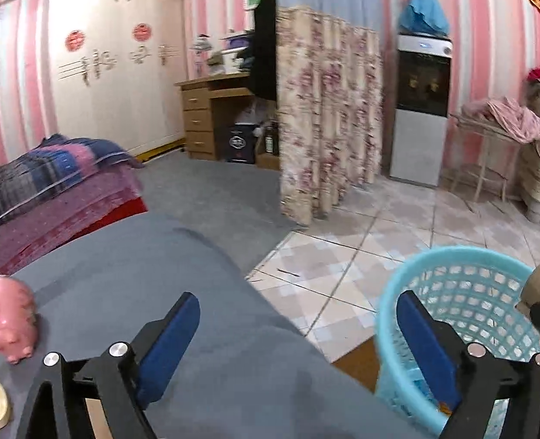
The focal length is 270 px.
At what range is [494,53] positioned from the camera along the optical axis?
107.6 centimetres

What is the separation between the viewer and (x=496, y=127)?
959mm

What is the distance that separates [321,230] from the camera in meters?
1.228

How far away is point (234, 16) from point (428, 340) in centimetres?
285.5

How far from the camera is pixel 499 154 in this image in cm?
133.6

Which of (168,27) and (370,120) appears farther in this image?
(168,27)

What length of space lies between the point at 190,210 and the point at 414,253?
47.34 inches

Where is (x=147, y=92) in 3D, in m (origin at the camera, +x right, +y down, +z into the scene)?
(-1.294, -1.308, 2.349)

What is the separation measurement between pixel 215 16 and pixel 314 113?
2.197 meters

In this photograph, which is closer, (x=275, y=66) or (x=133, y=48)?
(x=275, y=66)

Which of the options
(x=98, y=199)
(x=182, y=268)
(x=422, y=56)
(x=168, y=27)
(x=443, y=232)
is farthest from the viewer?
(x=168, y=27)

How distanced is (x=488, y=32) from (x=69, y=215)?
2.664m

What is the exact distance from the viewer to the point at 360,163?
141.2 centimetres

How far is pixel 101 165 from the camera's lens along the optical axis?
976mm

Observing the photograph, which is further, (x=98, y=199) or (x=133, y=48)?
(x=133, y=48)

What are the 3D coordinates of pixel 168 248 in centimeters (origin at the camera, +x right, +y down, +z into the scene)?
(-13.0, 3.6, 32.4)

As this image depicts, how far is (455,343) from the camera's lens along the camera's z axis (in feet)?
0.213

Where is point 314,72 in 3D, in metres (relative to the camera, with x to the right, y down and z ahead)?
(0.155, -0.554, 0.892)

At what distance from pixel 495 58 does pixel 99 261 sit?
7.435 ft

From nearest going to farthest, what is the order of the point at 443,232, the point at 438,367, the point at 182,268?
the point at 438,367 → the point at 182,268 → the point at 443,232

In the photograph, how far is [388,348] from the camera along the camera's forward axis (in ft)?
0.579

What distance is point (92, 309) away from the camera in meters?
0.237

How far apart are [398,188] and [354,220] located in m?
0.551
